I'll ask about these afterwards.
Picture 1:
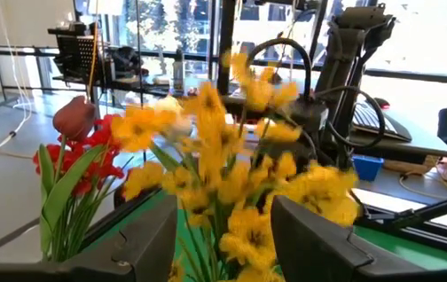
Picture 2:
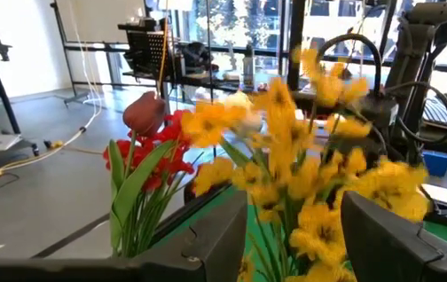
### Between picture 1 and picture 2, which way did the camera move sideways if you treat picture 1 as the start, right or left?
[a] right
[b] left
b

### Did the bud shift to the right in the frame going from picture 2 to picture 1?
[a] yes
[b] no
b

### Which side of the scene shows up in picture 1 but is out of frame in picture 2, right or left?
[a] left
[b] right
b

